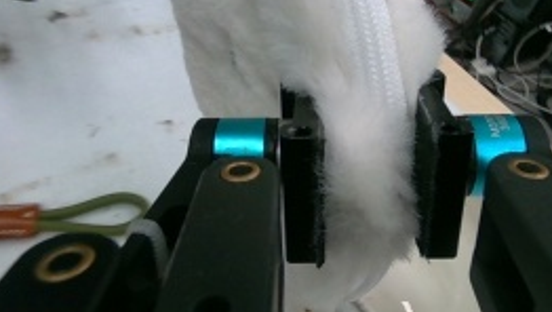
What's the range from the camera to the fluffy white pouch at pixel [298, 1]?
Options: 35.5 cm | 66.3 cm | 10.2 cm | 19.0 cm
10.2 cm
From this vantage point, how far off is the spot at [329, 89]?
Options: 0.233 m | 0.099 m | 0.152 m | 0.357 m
0.099 m
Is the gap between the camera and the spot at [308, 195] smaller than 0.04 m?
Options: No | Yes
No
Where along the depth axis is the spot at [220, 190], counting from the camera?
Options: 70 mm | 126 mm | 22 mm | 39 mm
70 mm
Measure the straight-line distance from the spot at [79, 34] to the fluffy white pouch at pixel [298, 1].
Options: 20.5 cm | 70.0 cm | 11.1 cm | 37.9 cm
37.9 cm
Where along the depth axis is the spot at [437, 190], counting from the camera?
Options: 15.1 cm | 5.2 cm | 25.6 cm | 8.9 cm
8.9 cm
